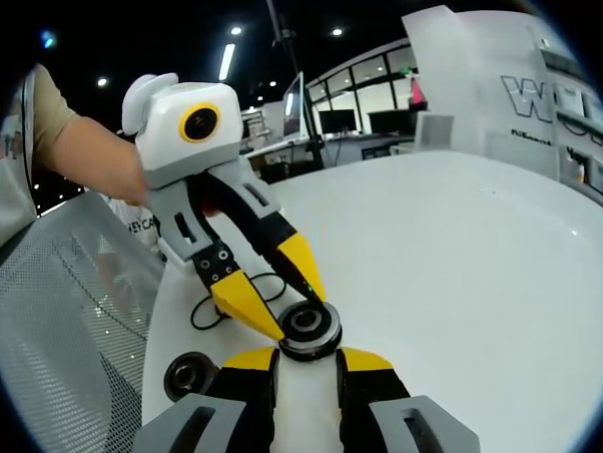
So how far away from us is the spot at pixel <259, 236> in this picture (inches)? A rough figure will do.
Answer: Around 5 in.
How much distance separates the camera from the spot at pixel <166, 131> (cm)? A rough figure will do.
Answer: 9 cm from the camera.
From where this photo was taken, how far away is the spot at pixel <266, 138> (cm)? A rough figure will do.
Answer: Roughly 399 cm from the viewpoint.
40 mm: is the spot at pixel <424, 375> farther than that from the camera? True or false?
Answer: true
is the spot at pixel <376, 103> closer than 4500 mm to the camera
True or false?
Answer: true
